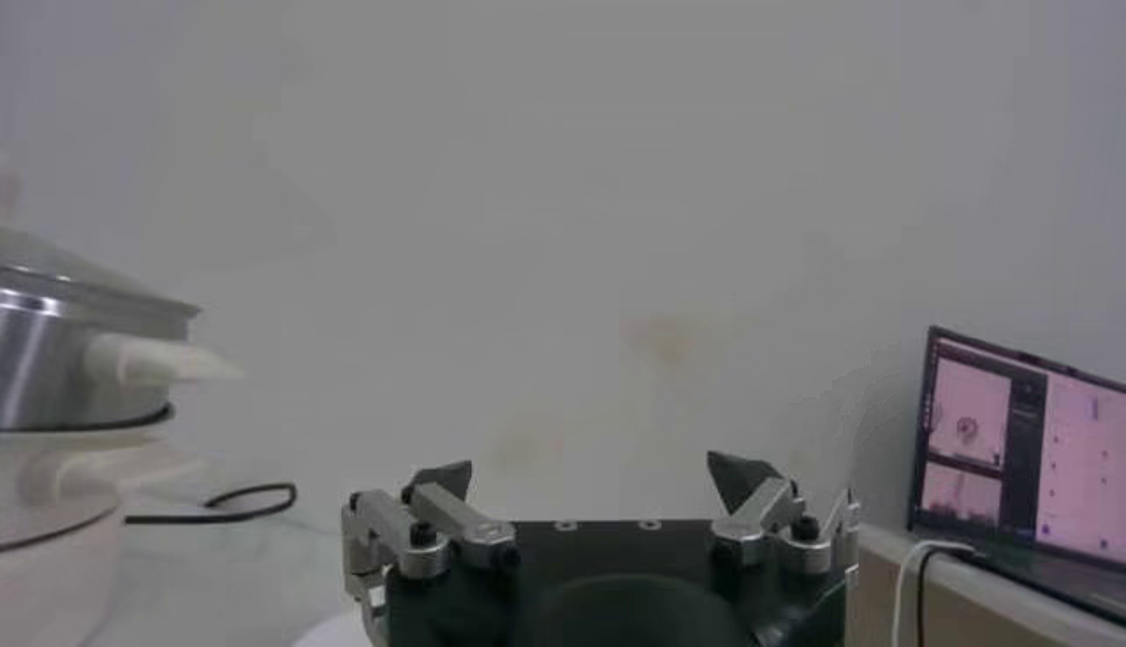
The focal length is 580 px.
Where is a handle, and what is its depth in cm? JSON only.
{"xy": [131, 361], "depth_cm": 29.2}
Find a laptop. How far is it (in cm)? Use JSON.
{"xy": [1017, 486], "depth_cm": 70.0}
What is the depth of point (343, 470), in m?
0.686
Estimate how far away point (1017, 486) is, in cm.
70.0
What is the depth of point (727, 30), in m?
0.794
